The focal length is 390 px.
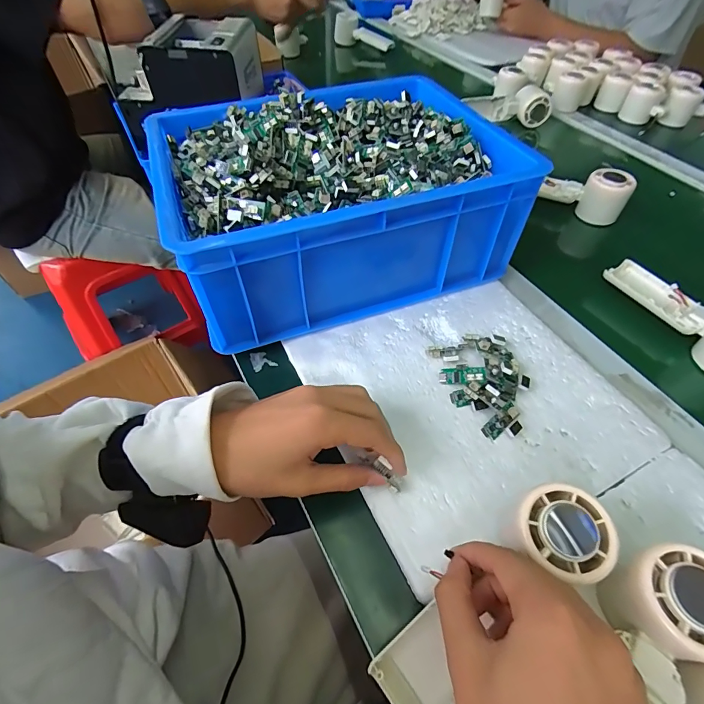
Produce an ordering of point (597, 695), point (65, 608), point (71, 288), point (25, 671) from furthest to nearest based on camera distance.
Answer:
point (71, 288)
point (65, 608)
point (25, 671)
point (597, 695)

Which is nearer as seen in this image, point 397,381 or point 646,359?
point 397,381

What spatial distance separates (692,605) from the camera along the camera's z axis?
20.7cm

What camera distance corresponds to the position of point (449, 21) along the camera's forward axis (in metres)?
1.011

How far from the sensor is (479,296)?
1.395ft

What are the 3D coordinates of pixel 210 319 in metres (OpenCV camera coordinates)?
(-0.124, -0.028, 0.342)

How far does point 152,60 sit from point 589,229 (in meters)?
0.633

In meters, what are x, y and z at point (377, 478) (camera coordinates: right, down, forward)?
(0.019, 0.092, 0.285)

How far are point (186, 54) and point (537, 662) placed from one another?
671 millimetres

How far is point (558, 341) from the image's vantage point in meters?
0.389

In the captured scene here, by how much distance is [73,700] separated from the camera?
214mm

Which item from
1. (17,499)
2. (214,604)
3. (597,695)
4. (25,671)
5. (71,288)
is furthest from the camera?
(71,288)

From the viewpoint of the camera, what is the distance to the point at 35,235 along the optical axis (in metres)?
0.792

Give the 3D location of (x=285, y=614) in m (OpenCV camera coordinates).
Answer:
(-0.064, 0.252, 0.375)

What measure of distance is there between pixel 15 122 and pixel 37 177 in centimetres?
11.2

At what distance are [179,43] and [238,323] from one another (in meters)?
0.447

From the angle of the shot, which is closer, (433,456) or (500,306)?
(433,456)

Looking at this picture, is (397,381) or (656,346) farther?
(656,346)

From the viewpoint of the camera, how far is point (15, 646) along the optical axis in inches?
7.72

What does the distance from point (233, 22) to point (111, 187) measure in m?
0.463

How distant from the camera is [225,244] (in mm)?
280

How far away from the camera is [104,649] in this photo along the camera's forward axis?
0.242 m

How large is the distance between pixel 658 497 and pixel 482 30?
1218 millimetres
